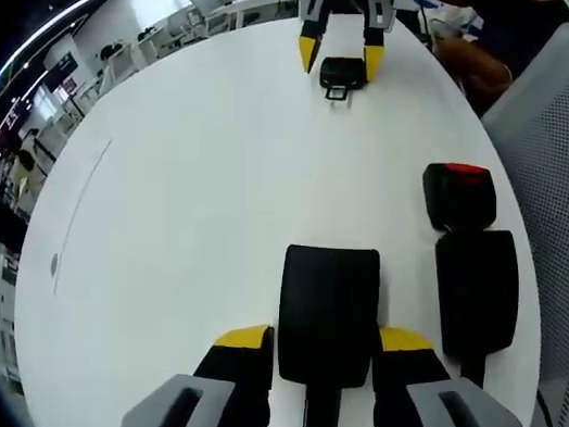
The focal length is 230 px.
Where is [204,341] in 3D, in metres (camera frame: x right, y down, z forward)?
(-0.059, 0.088, 0.137)

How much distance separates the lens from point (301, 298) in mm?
110

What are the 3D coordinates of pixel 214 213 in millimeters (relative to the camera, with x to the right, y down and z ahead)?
(-58, 0, 184)

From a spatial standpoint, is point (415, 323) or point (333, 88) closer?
point (415, 323)

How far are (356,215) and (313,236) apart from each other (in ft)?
0.11

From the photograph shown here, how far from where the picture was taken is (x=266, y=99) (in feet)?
0.81

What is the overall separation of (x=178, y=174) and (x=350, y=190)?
169 millimetres

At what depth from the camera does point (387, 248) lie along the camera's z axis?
140 mm

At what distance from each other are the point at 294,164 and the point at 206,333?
14.7 centimetres

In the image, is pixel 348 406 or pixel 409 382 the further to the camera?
pixel 348 406

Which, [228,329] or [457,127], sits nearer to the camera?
[228,329]

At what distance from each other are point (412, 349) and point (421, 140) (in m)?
0.18

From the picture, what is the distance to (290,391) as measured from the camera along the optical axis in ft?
0.36

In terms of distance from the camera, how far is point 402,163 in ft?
0.55

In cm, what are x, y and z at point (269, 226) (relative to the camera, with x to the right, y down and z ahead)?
(-1.1, 0.9, 16.7)

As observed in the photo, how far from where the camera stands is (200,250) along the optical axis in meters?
0.17

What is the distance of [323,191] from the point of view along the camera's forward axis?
6.72 inches

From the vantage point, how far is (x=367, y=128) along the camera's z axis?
192mm

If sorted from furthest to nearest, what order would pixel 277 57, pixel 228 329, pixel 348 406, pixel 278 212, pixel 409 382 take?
pixel 277 57
pixel 278 212
pixel 228 329
pixel 348 406
pixel 409 382

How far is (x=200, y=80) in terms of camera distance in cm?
32.8

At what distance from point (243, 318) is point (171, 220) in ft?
0.37

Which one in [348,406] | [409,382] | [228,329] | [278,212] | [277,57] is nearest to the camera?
[409,382]

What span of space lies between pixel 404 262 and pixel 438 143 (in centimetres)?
11.9
